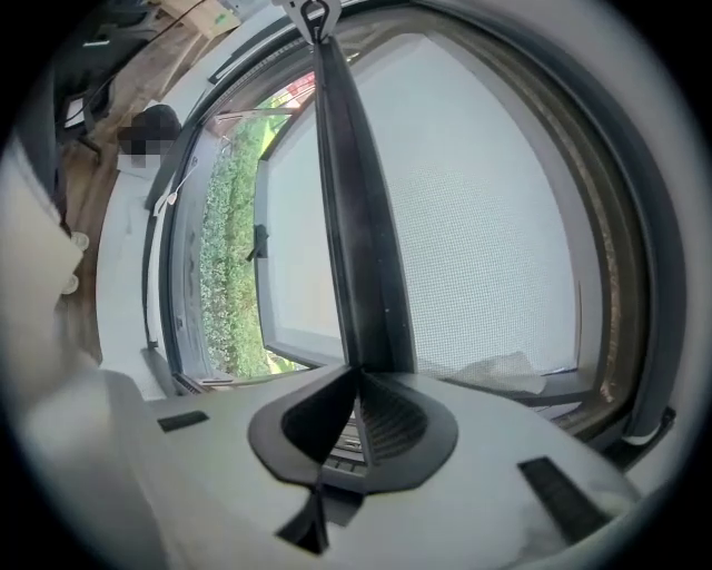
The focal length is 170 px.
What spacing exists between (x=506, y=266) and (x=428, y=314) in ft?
0.424

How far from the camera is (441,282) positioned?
9.17 inches

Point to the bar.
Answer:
[356,224]

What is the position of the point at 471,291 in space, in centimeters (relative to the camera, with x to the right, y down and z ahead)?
(15.9, 1.5, 20.7)

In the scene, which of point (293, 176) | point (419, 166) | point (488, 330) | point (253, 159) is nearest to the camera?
point (488, 330)

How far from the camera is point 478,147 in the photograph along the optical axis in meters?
0.182

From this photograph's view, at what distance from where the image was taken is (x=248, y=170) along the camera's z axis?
129.44 inches

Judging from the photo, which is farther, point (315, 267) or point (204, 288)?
point (204, 288)

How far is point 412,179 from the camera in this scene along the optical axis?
25.3 cm

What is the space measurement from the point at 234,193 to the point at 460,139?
481.8cm

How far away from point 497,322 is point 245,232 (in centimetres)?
425.8

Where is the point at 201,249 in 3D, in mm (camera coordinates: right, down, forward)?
(-3110, -618, 2668)

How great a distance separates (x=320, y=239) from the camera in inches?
15.31

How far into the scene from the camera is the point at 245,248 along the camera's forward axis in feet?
10.903

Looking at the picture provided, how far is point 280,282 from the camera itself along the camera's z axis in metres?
0.513

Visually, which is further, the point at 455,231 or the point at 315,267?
the point at 315,267

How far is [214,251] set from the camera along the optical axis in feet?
9.482

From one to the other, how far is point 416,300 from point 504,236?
0.156 m
